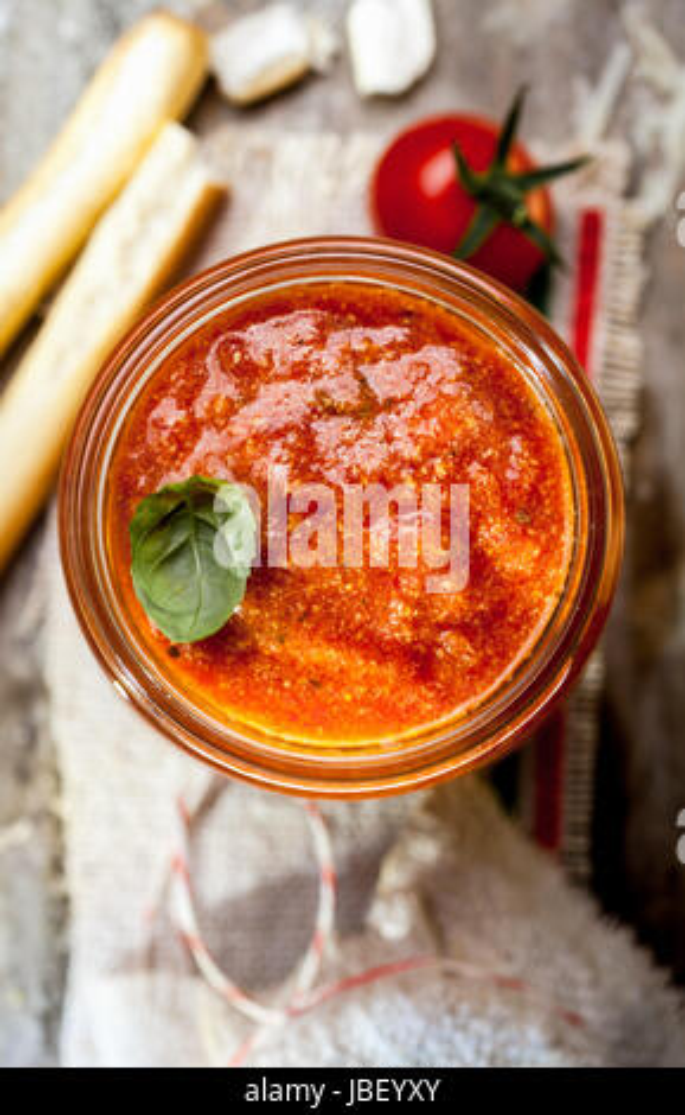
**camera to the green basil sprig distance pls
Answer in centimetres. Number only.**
27.3

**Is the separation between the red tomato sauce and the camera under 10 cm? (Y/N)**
N

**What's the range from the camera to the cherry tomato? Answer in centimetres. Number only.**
34.5

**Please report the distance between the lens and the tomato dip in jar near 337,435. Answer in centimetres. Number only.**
27.7

